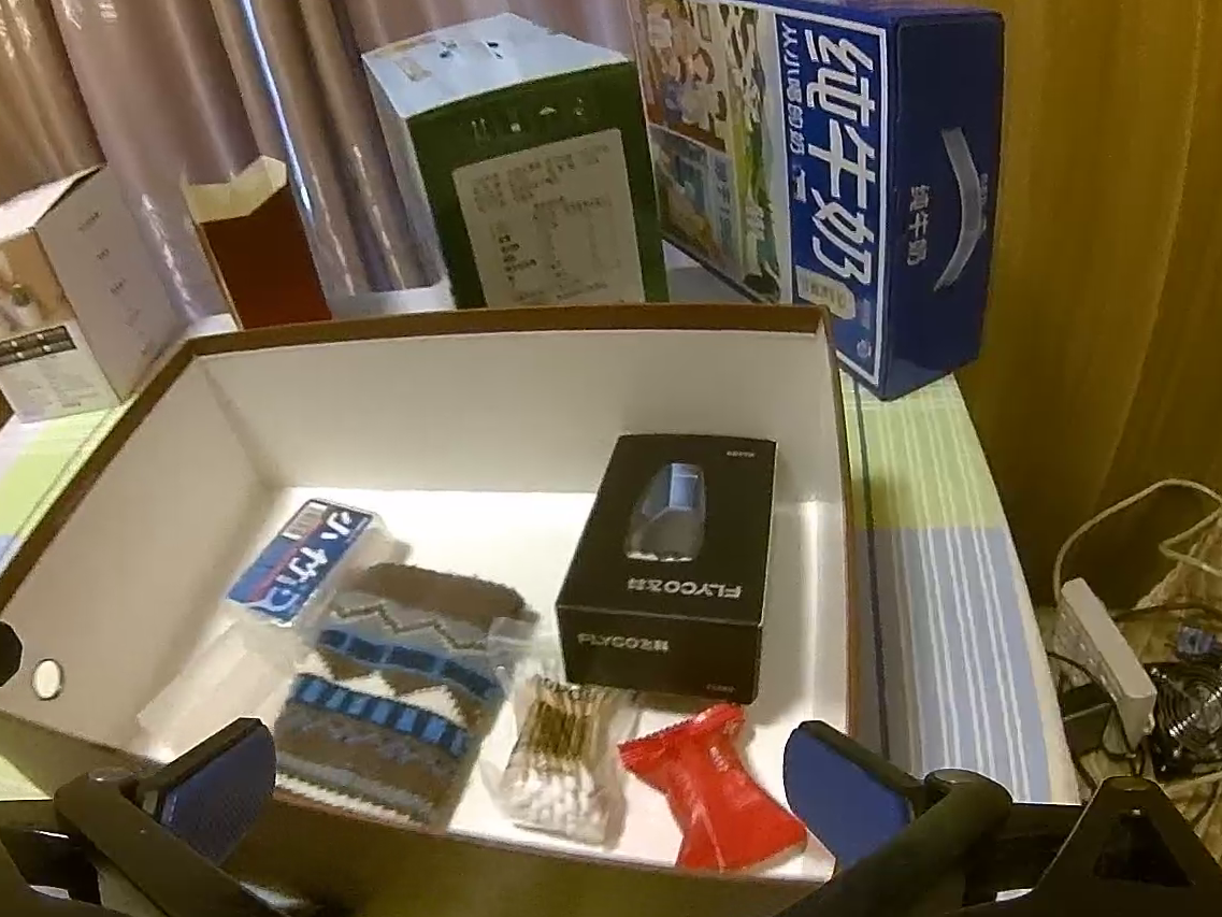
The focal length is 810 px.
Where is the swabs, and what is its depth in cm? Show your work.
Position in the image: (564, 748)
Opposite edges: (512, 749), (622, 773)
Size in pixels = √((622 − 512)² + (773 − 749)²) = 113 px
Physical size ≈ 4.2 cm
Distance from the camera = focal length × physical size / size in pixels = 810 × 4.2 / 113 = 30.1 cm
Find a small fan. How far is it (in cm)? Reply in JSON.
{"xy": [1198, 716], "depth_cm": 48.7}
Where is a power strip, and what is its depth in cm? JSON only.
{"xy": [1112, 641], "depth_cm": 50.7}
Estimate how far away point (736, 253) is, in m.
0.492
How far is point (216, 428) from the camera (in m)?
0.416
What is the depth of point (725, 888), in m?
0.162
